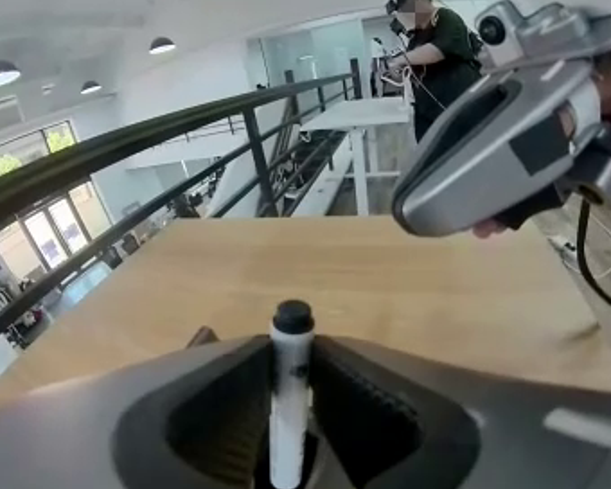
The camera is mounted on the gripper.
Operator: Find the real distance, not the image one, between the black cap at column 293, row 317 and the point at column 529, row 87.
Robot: 13.9 cm
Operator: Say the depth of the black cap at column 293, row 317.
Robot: 10.4 cm
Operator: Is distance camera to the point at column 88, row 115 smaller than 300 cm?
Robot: No
